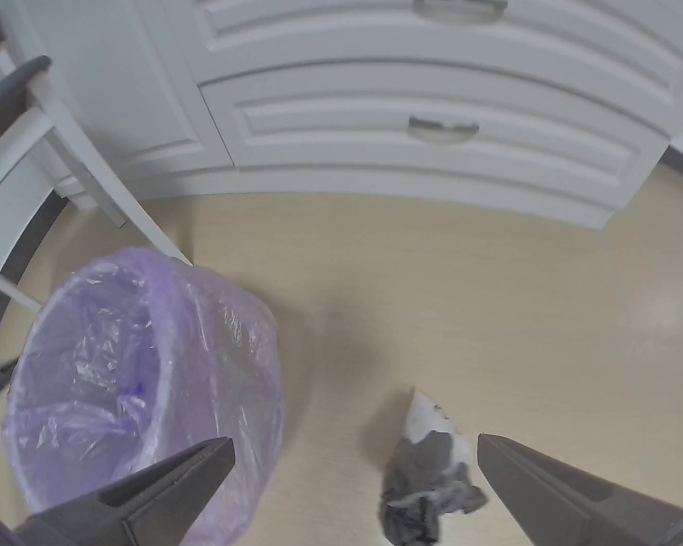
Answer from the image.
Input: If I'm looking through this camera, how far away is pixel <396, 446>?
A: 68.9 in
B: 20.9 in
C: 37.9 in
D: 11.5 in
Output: D
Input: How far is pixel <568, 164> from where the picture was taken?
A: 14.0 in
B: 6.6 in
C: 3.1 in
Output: A
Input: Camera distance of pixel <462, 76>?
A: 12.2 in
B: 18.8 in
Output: A
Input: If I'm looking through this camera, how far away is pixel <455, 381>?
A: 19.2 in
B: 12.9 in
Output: B
